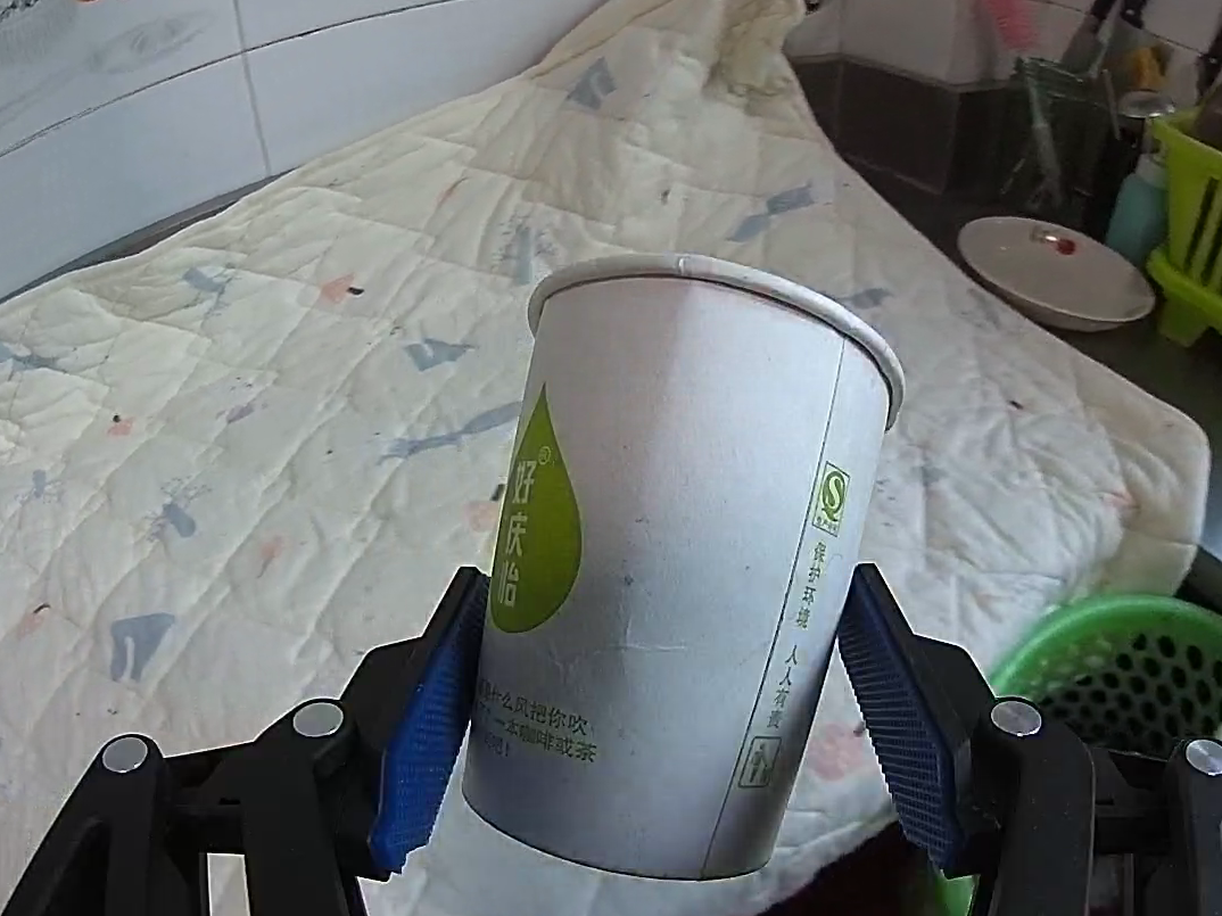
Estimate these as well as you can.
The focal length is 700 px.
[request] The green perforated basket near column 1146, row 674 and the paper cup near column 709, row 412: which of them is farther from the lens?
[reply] The green perforated basket
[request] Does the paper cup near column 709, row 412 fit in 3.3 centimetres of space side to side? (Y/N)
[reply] N
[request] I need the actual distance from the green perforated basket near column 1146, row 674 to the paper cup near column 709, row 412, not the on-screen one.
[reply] 435 millimetres
